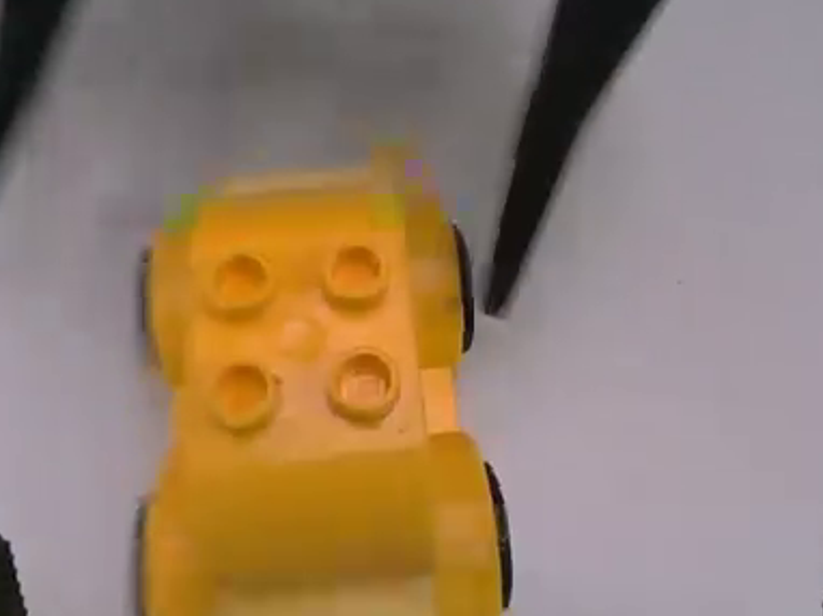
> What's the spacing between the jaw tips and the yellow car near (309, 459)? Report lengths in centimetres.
3.0
